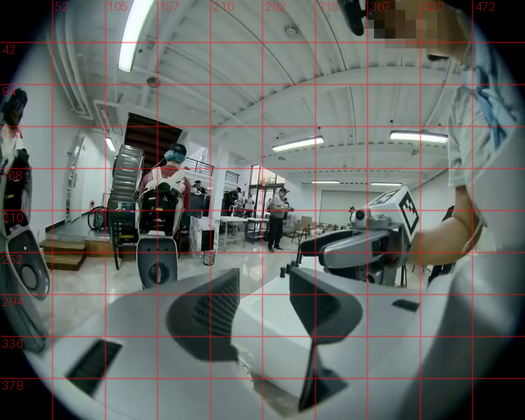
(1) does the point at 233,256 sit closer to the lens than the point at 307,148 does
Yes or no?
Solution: yes
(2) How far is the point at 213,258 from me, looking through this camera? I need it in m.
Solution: Close to 2.11 meters.
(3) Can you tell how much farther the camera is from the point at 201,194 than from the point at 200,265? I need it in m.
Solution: 0.93 meters behind.
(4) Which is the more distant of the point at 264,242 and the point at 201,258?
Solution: The point at 264,242 is further.
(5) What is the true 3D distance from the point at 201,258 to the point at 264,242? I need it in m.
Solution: Around 2.33 meters, point to point.
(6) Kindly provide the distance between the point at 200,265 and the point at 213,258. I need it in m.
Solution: roughly 0.27 meters
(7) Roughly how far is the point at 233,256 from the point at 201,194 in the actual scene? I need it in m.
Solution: That's roughly 1.67 meters.
